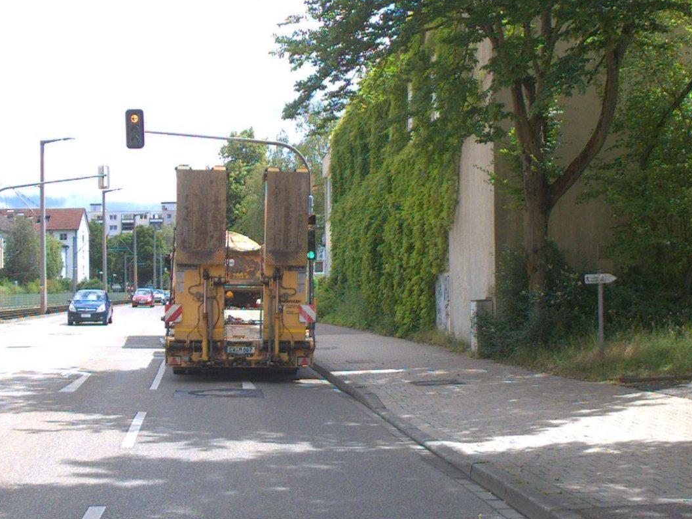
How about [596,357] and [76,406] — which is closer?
[76,406]

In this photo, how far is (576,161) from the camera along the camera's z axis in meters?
19.4

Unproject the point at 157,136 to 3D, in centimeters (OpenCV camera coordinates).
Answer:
(-533, -332, 2972)

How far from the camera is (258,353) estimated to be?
1755cm

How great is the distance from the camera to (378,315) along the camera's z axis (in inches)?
1354

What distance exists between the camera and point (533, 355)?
18849 millimetres

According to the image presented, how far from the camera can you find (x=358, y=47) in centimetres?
1770

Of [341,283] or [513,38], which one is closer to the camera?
[513,38]

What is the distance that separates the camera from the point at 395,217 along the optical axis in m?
30.1

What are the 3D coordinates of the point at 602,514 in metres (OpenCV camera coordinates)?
(1.64, 1.56, 6.86)

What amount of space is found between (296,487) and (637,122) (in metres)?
13.2

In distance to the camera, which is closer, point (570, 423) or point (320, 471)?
point (320, 471)

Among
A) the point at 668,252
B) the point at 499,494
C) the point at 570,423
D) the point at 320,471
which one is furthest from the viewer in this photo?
the point at 668,252

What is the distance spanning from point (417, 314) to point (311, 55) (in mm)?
10293

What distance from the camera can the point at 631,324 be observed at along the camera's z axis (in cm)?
1887

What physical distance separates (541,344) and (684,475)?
10.7m

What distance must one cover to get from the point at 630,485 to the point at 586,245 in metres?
13.6

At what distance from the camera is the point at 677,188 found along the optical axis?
21381 millimetres

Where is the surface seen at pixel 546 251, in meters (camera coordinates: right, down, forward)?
(3.67, -0.13, 19.73)

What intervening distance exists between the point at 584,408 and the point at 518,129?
7.98 meters

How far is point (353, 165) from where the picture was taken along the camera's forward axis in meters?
43.8

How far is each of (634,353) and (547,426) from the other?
16.9 ft

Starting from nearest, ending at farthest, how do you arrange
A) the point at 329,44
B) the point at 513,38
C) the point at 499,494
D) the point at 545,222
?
the point at 499,494 < the point at 513,38 < the point at 329,44 < the point at 545,222
